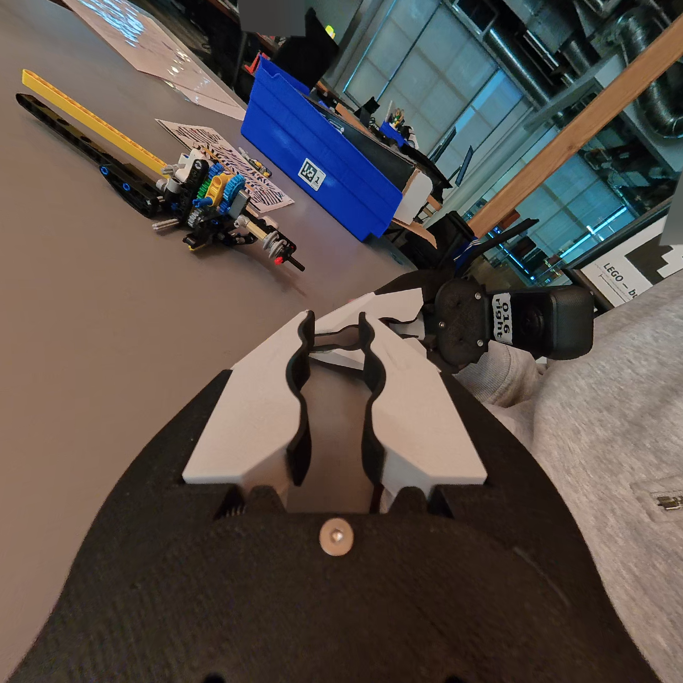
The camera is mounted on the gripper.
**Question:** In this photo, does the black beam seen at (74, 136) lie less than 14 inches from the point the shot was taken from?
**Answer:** Yes

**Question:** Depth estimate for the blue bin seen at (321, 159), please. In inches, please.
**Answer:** 17.8 inches

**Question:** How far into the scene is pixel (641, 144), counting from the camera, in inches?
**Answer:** 136.5 inches

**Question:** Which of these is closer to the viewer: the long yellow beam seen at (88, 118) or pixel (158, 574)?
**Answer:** Pixel (158, 574)

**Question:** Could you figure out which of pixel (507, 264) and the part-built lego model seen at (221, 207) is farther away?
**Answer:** Pixel (507, 264)

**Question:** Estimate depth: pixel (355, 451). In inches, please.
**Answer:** 7.9 inches

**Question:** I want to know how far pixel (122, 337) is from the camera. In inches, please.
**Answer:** 5.9 inches

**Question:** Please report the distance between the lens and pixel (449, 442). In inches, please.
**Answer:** 2.8 inches

